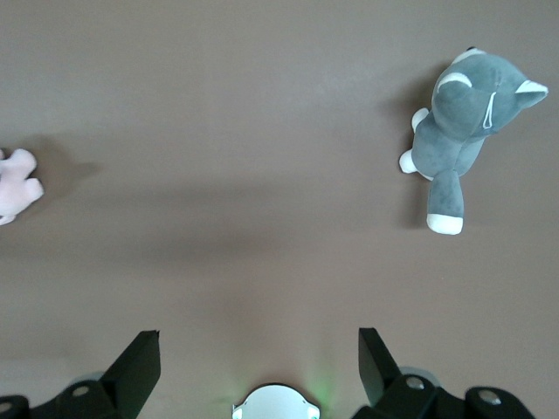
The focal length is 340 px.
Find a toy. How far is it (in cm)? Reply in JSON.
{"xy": [20, 191], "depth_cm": 59.8}
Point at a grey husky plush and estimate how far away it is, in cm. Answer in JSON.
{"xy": [480, 93], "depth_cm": 43.2}
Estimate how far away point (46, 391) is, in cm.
75.0
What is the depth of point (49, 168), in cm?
62.8
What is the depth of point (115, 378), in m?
0.114
